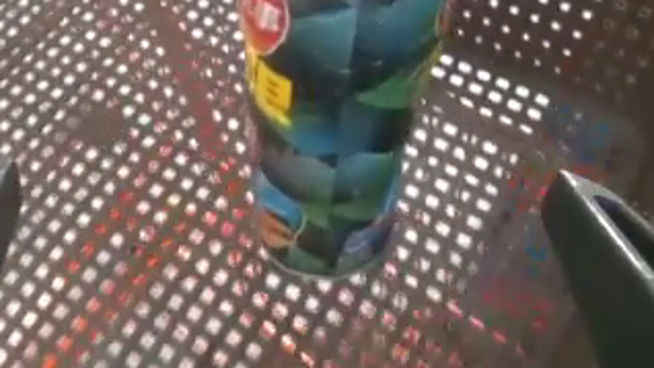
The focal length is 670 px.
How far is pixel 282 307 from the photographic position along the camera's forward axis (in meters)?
0.310

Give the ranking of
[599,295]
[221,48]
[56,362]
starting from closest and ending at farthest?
[599,295] → [56,362] → [221,48]

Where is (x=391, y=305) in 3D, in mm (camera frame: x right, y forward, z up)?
(28, 315, -56)

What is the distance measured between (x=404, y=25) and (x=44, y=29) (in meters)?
0.255

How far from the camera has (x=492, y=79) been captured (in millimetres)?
373

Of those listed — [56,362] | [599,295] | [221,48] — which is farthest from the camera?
[221,48]

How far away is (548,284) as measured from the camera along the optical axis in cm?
32.4

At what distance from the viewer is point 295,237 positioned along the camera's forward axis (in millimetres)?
294

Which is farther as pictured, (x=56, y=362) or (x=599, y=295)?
(x=56, y=362)

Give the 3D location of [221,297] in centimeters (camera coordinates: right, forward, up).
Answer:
(-5.0, 30.8, -5.2)

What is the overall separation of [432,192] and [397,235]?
2.9 cm

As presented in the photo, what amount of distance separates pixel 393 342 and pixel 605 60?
171mm

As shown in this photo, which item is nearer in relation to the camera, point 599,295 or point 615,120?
point 599,295

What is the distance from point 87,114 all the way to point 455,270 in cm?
20.1

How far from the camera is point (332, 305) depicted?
0.313 meters

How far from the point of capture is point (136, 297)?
1.003 feet

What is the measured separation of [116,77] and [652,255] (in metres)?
0.303

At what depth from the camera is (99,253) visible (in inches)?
12.38

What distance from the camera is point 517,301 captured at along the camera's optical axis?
0.320m

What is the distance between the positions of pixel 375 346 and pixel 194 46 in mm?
187

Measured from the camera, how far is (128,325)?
301 millimetres

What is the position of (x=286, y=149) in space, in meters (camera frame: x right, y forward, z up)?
(-0.016, 0.245, 0.012)

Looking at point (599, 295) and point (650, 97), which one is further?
point (650, 97)
